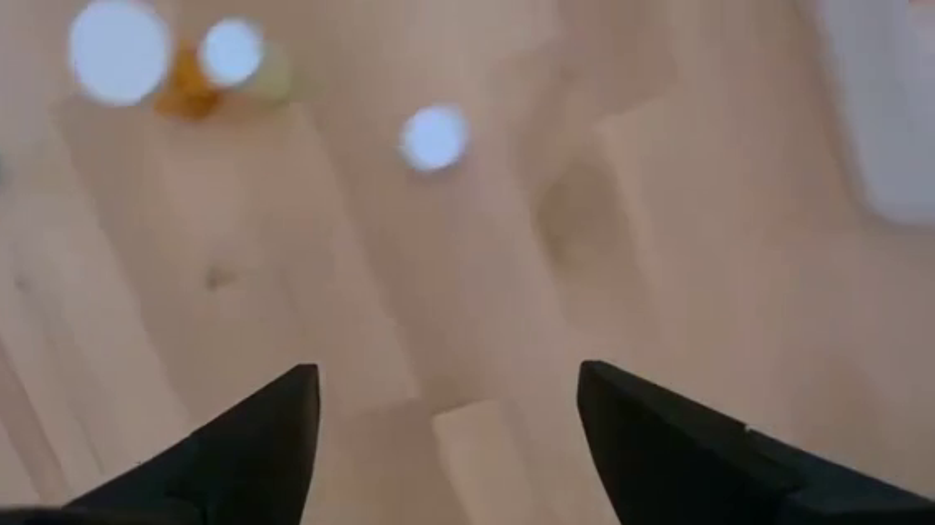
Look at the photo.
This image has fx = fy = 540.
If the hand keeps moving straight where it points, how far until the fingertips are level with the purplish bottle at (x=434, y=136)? 14.5 cm
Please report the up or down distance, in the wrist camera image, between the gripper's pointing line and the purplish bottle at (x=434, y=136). 3.9 cm up
